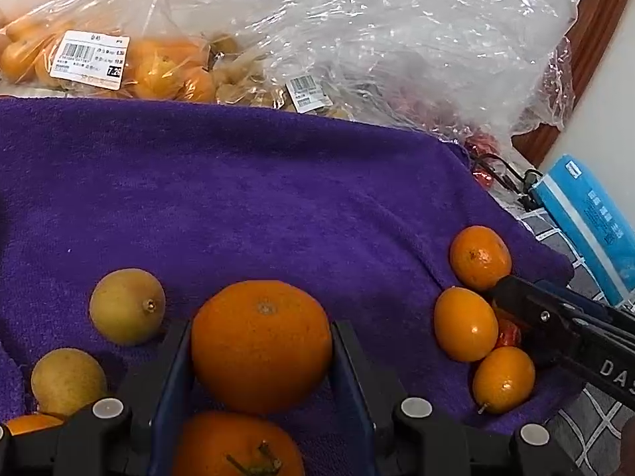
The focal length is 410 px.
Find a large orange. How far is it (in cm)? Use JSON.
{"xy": [262, 336], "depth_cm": 10.0}
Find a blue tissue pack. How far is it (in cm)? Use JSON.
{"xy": [572, 195], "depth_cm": 31.7}
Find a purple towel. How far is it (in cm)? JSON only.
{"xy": [30, 199], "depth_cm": 16.7}
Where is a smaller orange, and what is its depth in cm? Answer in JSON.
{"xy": [465, 321], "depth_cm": 17.0}
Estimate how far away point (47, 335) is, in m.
0.127
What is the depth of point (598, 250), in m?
0.289
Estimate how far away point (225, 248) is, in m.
0.188
